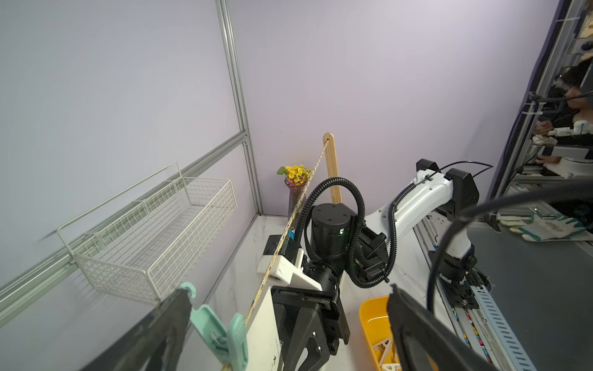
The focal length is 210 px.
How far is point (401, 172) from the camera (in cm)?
86.2
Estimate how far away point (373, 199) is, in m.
0.941
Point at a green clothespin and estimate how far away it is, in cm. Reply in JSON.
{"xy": [225, 342], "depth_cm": 13.9}
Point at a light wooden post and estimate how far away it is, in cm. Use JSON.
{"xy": [330, 151], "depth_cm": 52.4}
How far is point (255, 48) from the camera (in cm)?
76.9
